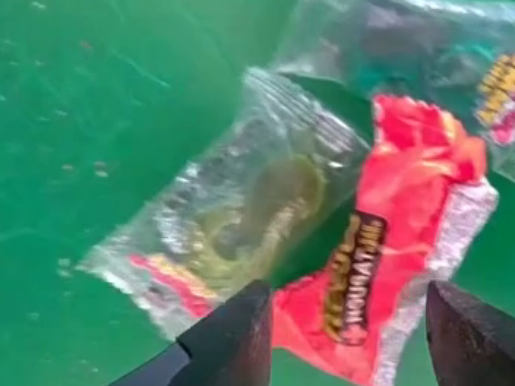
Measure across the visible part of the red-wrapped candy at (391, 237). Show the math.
Real size ≈ 6.8 cm
Endpoints: (325, 370), (452, 116)
Apparent size = √((452 − 325)² + (370 − 116)²) = 284 px
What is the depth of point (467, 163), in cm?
9.7
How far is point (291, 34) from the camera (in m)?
0.12
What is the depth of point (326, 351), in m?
0.12
